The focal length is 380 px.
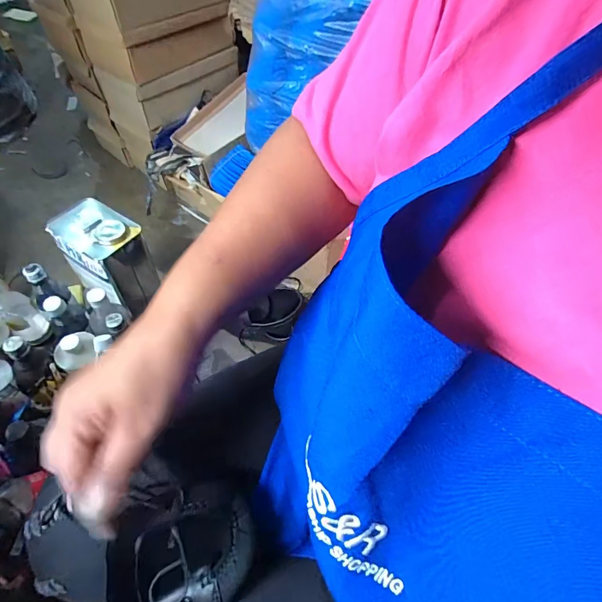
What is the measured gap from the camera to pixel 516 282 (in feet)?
0.485

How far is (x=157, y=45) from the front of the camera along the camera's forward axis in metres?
0.857

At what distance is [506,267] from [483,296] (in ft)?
0.046

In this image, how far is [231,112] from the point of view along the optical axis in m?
1.041

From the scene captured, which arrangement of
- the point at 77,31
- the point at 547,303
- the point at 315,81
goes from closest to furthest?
1. the point at 547,303
2. the point at 315,81
3. the point at 77,31

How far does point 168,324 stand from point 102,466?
87 millimetres

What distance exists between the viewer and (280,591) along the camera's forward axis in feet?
0.951

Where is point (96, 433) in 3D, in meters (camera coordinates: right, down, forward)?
(-0.116, 0.075, 0.216)

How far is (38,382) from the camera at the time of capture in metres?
0.654

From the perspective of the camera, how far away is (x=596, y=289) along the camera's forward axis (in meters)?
0.132

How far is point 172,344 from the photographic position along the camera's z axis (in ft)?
0.761

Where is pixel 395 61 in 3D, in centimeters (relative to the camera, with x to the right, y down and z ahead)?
(5.0, -12.5, 20.0)

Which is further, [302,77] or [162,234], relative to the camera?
[162,234]

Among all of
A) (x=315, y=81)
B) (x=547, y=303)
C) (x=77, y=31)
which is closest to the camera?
(x=547, y=303)

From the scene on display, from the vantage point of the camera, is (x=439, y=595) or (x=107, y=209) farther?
(x=107, y=209)

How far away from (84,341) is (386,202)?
65.7 cm

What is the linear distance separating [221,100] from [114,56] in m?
0.286

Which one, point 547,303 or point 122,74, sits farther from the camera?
point 122,74

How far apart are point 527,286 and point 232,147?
0.833m

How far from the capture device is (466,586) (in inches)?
5.89

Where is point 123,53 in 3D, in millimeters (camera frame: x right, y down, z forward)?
(-373, -520, 801)

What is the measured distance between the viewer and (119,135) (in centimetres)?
107.1
